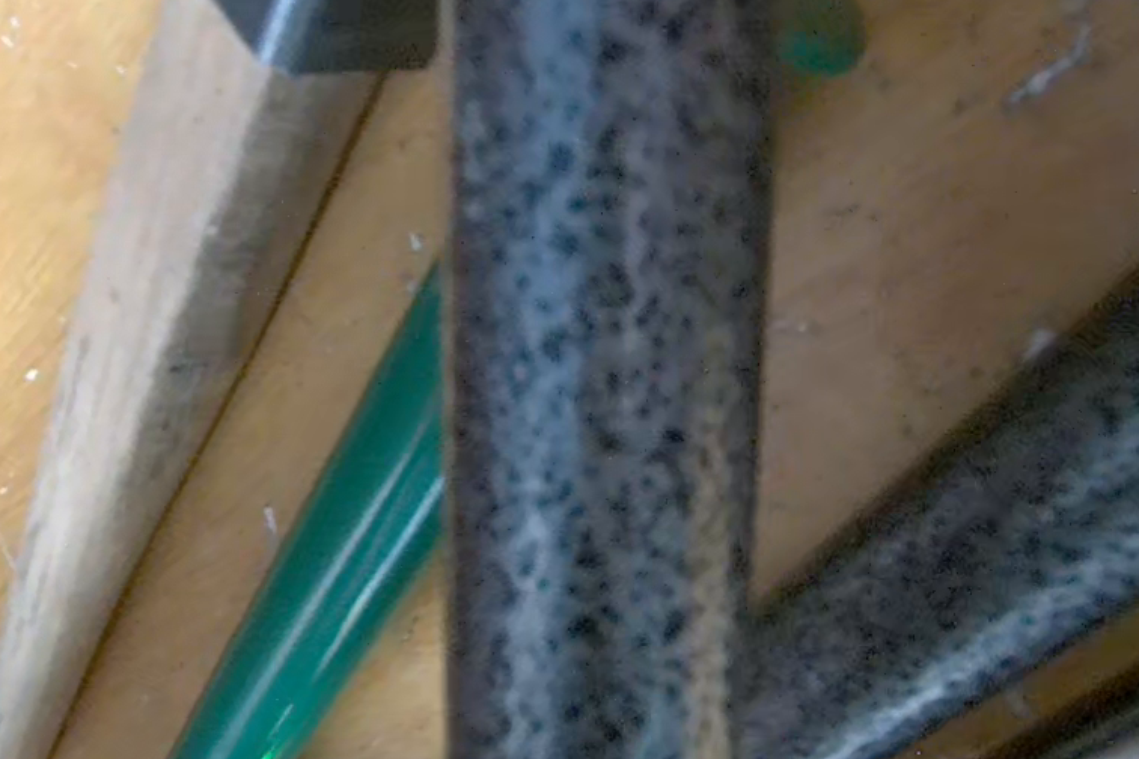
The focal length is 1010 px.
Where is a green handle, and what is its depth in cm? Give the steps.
Position in the image: (363, 536)
Edge pixels: (262, 581), (373, 640)
Apparent size = sqrt((373 - 262)^2 + (640 - 581)^2) = 126 px
Physical size ≈ 2.1 cm
Depth = focal length * physical size / apparent size = 1010 * 2.1 / 126 = 16.8 cm
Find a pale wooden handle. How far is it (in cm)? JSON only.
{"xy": [232, 140], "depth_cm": 13.8}
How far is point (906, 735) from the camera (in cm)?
10.7
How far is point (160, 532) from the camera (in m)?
0.220
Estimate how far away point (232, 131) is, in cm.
13.8
